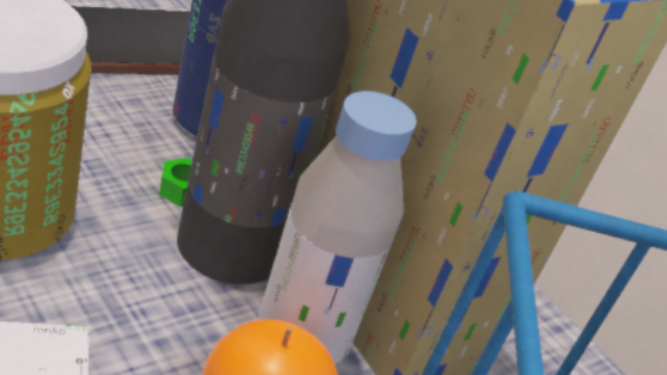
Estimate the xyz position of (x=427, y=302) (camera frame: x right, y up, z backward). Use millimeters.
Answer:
(42, -52, -430)

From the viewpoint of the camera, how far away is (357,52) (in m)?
0.45

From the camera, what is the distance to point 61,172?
0.45 meters

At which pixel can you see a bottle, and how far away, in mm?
(341, 224), 395 mm

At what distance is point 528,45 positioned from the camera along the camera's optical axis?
36.1cm

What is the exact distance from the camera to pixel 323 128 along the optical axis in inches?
18.40

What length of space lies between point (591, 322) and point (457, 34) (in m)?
0.12

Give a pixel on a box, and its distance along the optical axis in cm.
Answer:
(486, 89), 38.2 cm

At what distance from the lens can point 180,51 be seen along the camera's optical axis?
2.149ft

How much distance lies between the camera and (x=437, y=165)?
1.354 ft

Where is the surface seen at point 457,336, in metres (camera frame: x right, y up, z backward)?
(0.058, -0.070, -0.454)

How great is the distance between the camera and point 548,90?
1.197 ft

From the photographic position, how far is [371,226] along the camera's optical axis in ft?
1.30
